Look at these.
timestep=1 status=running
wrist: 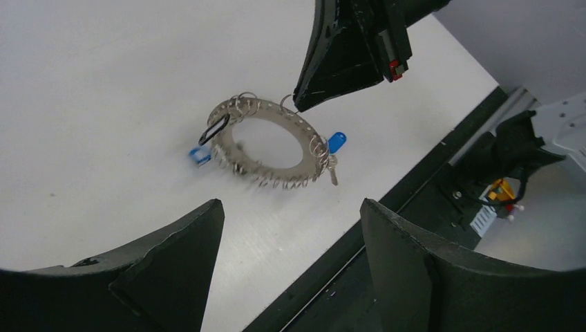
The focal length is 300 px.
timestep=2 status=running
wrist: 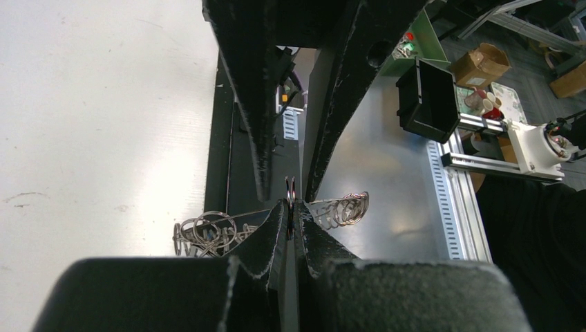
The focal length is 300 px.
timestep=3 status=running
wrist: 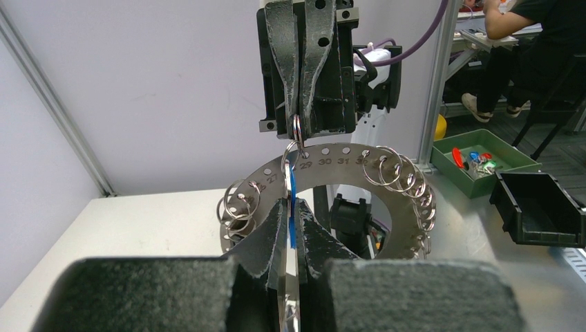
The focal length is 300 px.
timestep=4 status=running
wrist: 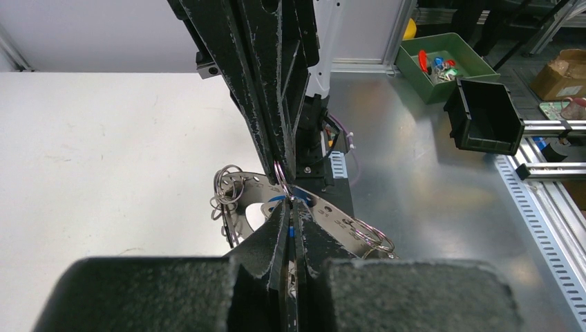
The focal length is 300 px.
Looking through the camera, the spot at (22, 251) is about 49.7 cm away.
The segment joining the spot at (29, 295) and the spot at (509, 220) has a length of 84.5 cm.
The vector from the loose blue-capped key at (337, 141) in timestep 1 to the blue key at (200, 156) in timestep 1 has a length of 21.5 cm.
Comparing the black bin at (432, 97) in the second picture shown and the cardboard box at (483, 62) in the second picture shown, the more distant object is the cardboard box.
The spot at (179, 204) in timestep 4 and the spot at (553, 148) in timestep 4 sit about 82.1 cm from each other.
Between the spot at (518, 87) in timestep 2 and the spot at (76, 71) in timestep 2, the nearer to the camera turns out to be the spot at (76, 71) in timestep 2.
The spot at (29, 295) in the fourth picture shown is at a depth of 45.8 cm.
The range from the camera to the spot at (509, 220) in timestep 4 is 58.1 cm.
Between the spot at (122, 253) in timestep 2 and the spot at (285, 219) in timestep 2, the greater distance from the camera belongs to the spot at (122, 253) in timestep 2.
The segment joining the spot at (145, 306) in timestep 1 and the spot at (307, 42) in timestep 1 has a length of 55.3 cm.
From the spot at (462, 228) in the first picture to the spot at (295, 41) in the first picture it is 44.0 cm.
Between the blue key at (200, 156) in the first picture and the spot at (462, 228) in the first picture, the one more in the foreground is the blue key at (200, 156) in the first picture.
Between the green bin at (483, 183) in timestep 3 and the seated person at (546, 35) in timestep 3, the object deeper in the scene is the seated person.
